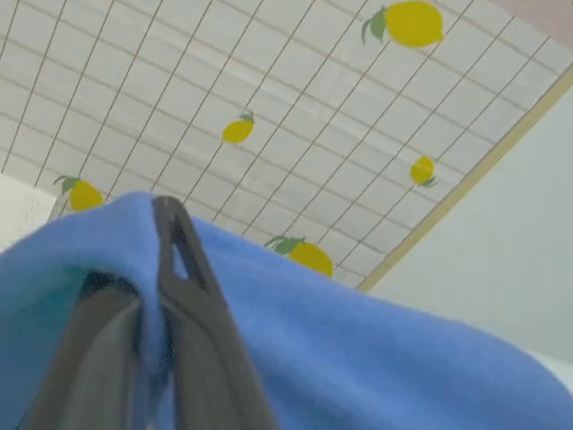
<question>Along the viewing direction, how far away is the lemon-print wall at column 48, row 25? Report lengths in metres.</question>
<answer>0.543 m.</answer>
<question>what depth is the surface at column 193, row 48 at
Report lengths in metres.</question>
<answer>0.591 m.</answer>
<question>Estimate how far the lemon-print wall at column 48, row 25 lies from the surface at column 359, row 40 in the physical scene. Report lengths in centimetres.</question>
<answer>35.8 cm.</answer>
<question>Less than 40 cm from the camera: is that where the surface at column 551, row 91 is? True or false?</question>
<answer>False.</answer>
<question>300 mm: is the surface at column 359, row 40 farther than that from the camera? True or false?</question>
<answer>True.</answer>
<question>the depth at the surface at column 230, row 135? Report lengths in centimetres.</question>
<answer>66.6 cm.</answer>
